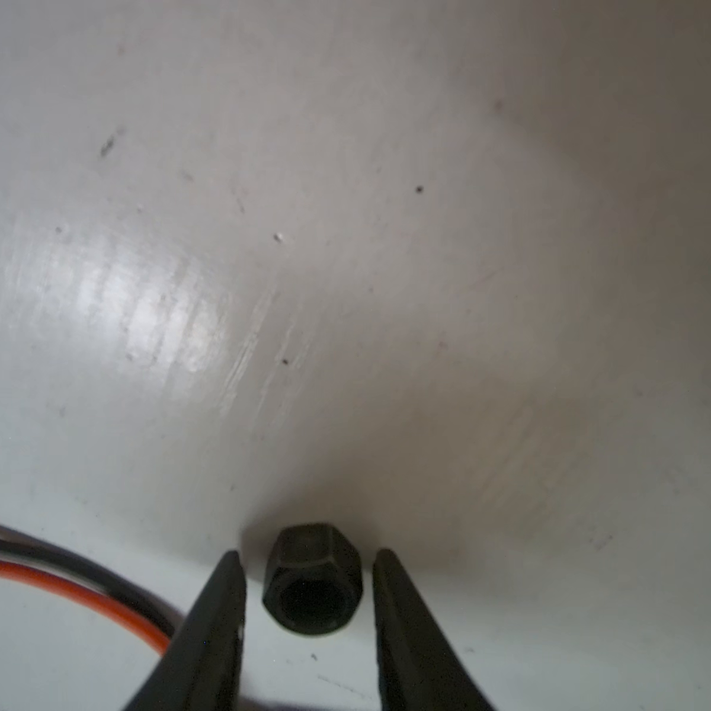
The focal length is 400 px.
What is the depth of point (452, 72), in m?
0.067
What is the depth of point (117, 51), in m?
0.065
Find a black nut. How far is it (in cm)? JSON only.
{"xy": [313, 576], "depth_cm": 8.6}
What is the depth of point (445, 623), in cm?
10.8
